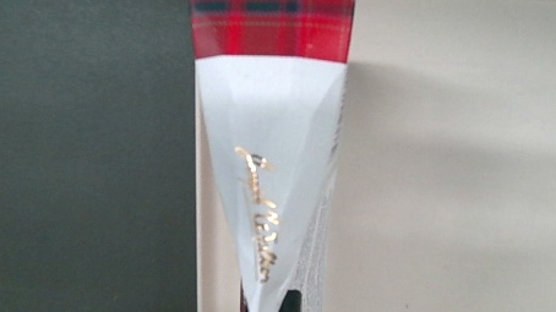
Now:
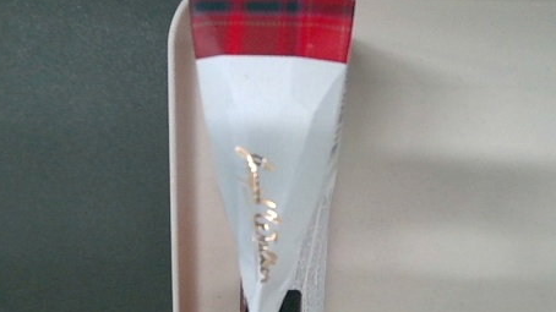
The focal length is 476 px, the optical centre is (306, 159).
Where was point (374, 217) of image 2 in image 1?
[352, 163]
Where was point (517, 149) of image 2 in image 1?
[463, 112]
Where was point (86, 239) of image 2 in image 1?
[128, 177]
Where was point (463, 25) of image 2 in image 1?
[423, 14]
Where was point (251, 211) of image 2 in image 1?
moved
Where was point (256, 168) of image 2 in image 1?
moved
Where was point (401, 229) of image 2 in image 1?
[373, 172]
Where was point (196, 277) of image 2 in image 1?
[214, 207]
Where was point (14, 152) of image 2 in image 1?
[72, 108]
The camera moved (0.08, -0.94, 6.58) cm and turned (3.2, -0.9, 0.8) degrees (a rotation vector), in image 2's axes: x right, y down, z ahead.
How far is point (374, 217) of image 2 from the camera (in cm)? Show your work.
Same point in image 1: (352, 163)
Lens distortion: small
Corrected for the turn = (352, 163) rotated by (-3.2, 0.9, -0.8) degrees = (360, 189)
Parallax in y = 189 - 217 = -28 px
Pixels from centre = 189 - 159 = 30 px
Depth = (focal length * move down - pixels from centre * move ahead) / parallax = (476 * (-0.94) - 30 * 6.58) / (-28) = (-447.44 - 197.4) / (-28) = -644.84 / (-28) = 23.0 cm
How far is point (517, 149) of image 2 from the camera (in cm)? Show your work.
Same point in image 1: (463, 112)
Lens distortion: small
Corrected for the turn = (463, 112) rotated by (-3.2, 0.9, -0.8) degrees = (470, 136)
Parallax in x = 470 - 517 = -47 px
Pixels from centre = 470 - 306 = 164 px
Depth = (focal length * move right - pixels from centre * move ahead) / parallax = (476 * 0.08 - 164 * 6.58) / (-47) = (38.08 - 1079.12) / (-47) = -1041.04 / (-47) = 22.1 cm
